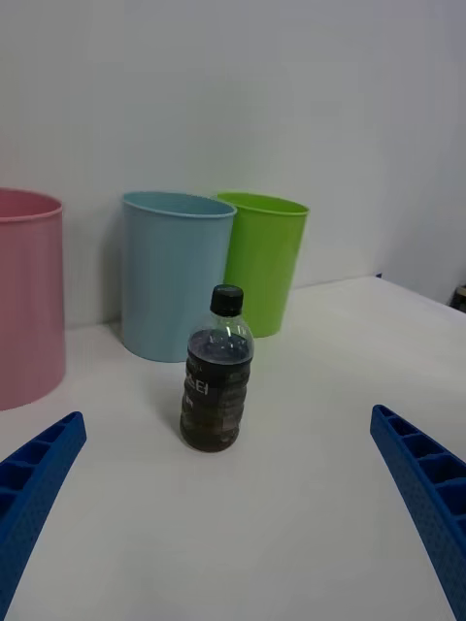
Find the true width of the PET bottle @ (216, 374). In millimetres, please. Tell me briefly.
In reality, the PET bottle @ (216, 374) is 67 millimeters wide.
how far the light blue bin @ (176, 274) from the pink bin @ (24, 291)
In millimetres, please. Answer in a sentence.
The light blue bin @ (176, 274) and the pink bin @ (24, 291) are 181 millimeters apart.
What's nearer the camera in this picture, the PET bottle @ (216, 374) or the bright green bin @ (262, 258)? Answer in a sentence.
Out of the PET bottle @ (216, 374) and the bright green bin @ (262, 258), closest to the camera is the PET bottle.
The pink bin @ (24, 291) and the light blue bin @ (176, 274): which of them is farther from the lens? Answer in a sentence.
From the camera's viewpoint, the farther of the pink bin @ (24, 291) and the light blue bin @ (176, 274) is the light blue bin.
